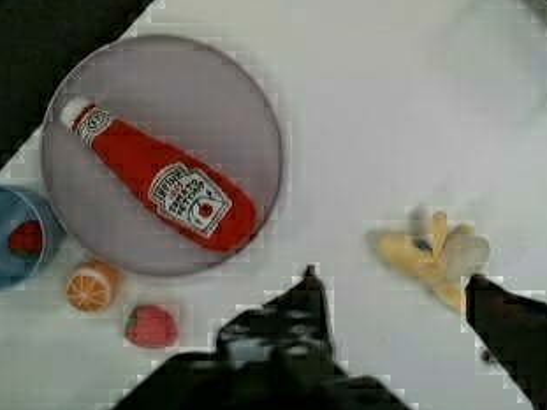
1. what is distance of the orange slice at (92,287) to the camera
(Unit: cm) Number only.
56.1
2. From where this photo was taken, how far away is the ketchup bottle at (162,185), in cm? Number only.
53.2
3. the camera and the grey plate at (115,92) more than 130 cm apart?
no
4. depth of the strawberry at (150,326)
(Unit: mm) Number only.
563
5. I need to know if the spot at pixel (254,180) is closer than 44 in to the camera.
yes
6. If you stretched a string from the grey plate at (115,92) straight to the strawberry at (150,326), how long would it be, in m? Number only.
0.253
